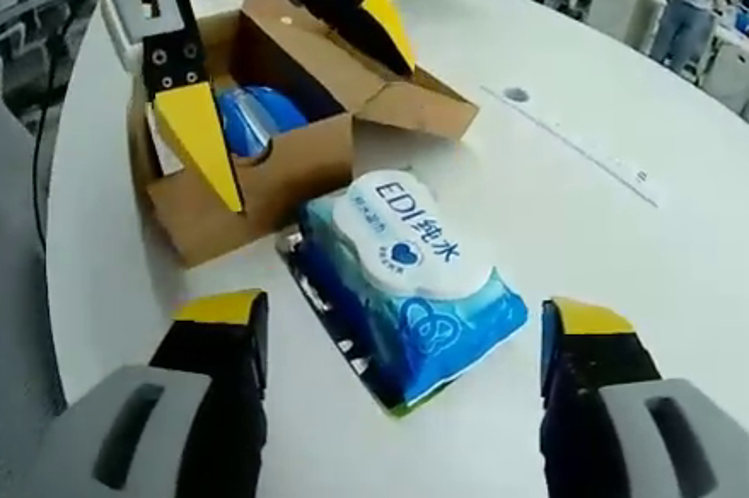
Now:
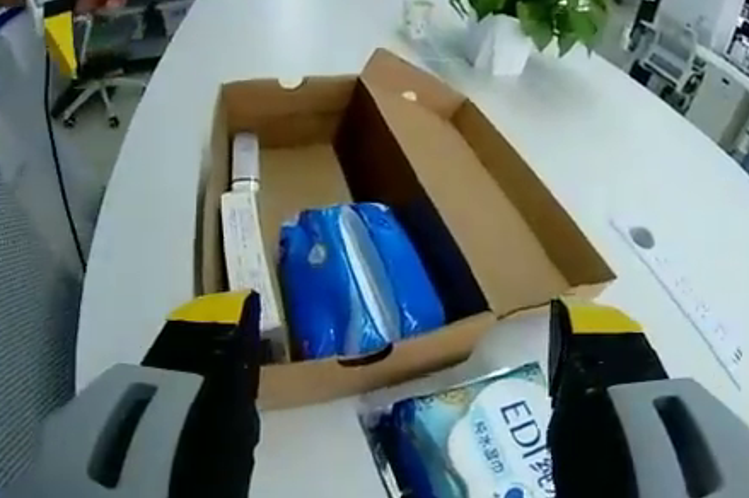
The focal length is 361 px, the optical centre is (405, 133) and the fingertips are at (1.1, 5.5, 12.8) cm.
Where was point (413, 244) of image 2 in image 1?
[293, 104]
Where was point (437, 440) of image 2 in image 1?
[326, 219]
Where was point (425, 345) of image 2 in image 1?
[300, 147]
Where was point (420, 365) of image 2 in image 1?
[305, 176]
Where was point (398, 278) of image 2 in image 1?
[281, 118]
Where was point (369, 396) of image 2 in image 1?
[281, 232]
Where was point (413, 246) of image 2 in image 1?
[294, 103]
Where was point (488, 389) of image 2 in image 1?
[363, 177]
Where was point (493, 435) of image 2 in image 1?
[372, 206]
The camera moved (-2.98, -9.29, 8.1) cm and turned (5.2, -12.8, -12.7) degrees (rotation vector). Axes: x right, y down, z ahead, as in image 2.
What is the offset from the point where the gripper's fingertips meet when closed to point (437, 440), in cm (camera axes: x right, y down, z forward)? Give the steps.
Same point in image 1: (326, 219)
Lens distortion: too large to triangulate
Estimated depth ≈ 13.4 cm
Right of the camera ≈ 1.7 cm
Down from the camera ≈ 15.7 cm
Offset = (right, down, depth) - fingertips = (1.7, 15.7, 13.4) - (1.1, 5.5, 12.8) = (0.6, 10.2, 0.6) cm
Would the fingertips close on that exact spot? no
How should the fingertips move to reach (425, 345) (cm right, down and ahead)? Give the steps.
Same point in image 1: (300, 147)
Lens distortion: too large to triangulate
Estimated depth ≈ 16.5 cm
Right of the camera ≈ 1.1 cm
Down from the camera ≈ 11.1 cm
Offset = (right, down, depth) - fingertips = (1.1, 11.1, 16.5) - (1.1, 5.5, 12.8) = (0.0, 5.6, 3.7) cm
Would the fingertips close on that exact spot? no
